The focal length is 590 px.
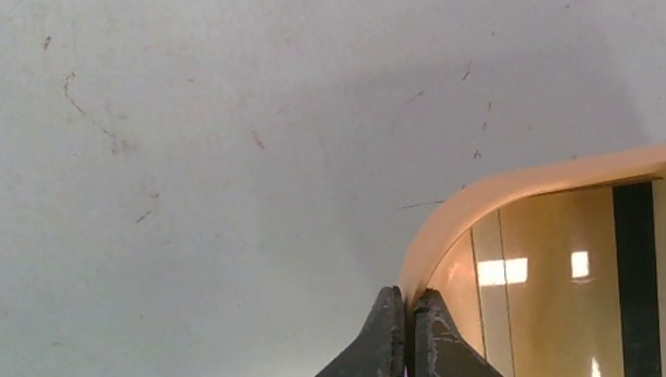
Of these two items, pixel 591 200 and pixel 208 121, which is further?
pixel 208 121

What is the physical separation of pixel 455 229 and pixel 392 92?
0.458 ft

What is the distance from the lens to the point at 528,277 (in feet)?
0.555

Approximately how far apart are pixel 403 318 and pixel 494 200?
40 millimetres

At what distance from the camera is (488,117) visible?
0.880 ft

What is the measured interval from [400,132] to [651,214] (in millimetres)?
118

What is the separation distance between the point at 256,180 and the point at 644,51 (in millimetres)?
212

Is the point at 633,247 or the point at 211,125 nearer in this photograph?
the point at 633,247

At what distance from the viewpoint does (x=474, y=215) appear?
13.8 cm

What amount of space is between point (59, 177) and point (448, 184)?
0.152 metres

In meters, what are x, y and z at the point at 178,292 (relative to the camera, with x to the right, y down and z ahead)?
(-0.056, 0.039, 0.224)

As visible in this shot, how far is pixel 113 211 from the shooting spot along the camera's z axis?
23.2 cm

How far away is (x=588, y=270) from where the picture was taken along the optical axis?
0.169 m

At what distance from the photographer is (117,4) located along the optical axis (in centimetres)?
26.4

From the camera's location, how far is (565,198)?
16.9 cm

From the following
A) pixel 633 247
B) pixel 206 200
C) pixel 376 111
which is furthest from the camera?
pixel 376 111

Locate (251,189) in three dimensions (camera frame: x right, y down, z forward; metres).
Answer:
(-0.031, 0.001, 0.241)

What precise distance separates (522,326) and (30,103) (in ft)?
0.654

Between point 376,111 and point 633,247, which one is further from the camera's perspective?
point 376,111

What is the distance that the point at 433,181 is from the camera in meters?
0.253

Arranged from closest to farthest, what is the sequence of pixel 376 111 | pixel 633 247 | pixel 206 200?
pixel 633 247
pixel 206 200
pixel 376 111

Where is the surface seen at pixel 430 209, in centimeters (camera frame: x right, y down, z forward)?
(4.2, 0.9, 24.8)

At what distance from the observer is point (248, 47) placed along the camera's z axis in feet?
0.869
